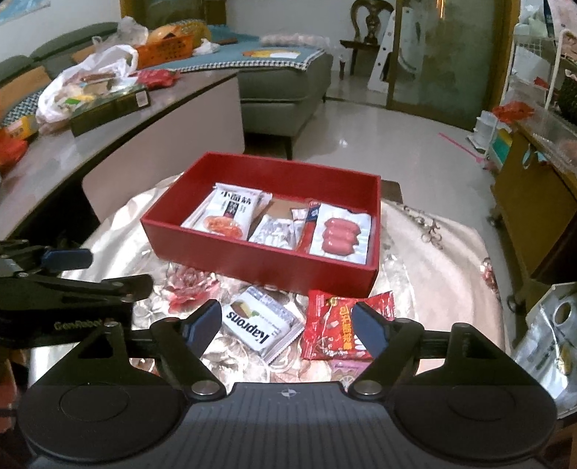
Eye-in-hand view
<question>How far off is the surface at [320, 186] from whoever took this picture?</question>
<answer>420 millimeters.</answer>
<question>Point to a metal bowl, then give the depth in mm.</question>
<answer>Metal bowl not visible.</answer>
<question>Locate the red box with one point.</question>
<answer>[259, 268]</answer>
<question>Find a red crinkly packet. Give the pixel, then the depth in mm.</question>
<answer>[342, 325], 270 millimeters</answer>
